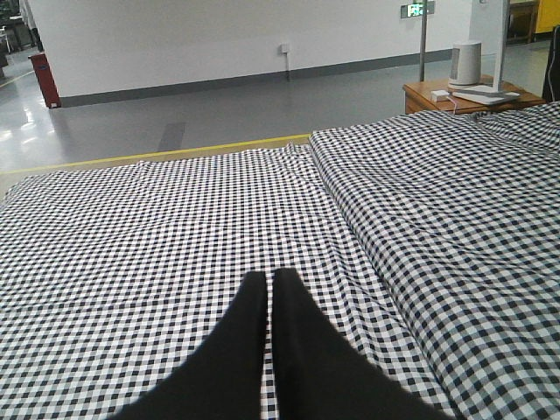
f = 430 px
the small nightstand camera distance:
1.94 m
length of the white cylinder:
0.18 m
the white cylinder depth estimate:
1.83 m
